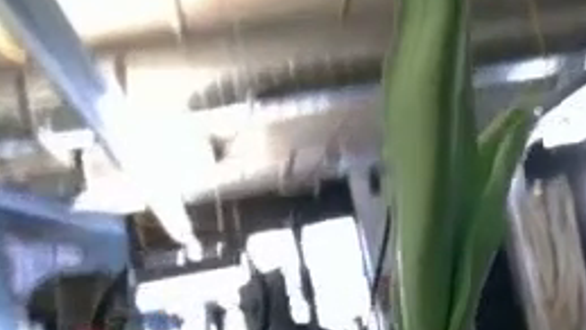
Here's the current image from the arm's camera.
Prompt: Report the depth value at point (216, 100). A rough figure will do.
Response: 176 inches.

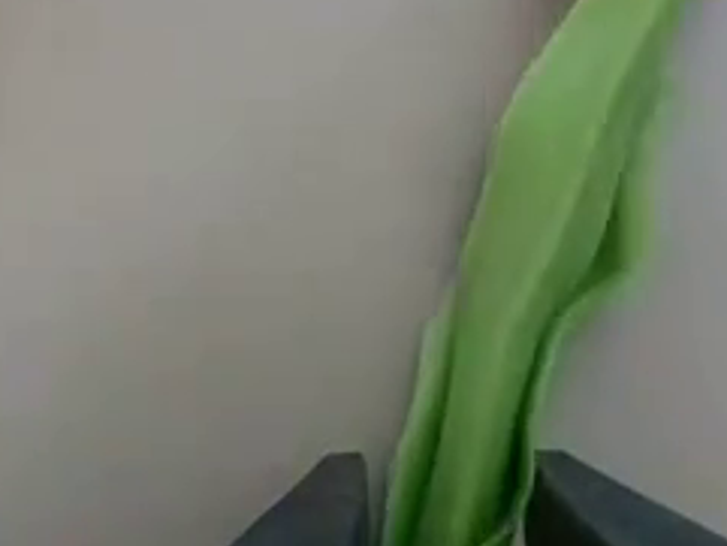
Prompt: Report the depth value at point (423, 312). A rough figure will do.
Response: 5 inches.

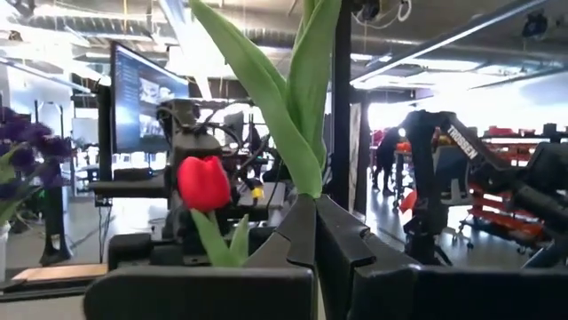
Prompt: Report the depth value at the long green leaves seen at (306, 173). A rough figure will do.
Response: 4 inches.

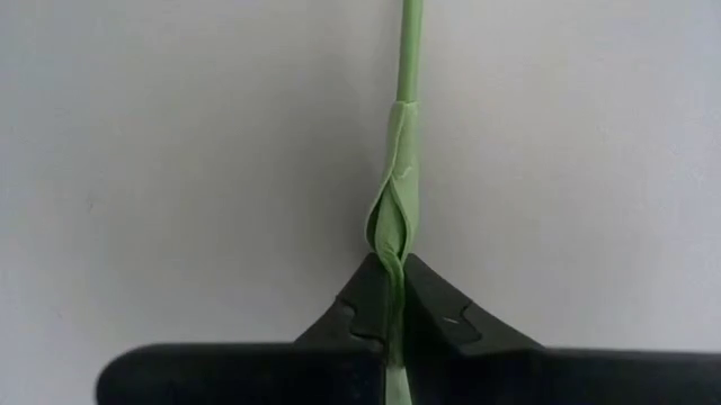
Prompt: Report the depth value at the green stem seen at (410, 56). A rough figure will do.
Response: 4 inches.

